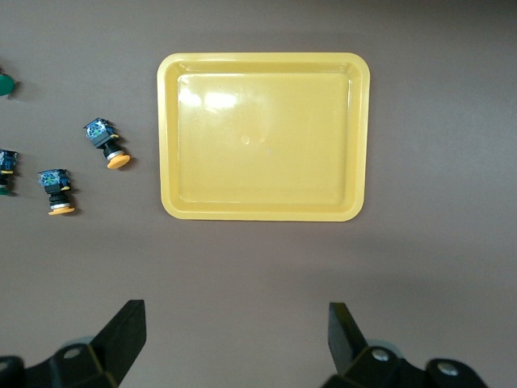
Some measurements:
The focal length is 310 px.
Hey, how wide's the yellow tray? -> 33.8 centimeters.
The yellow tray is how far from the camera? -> 52.7 centimeters.
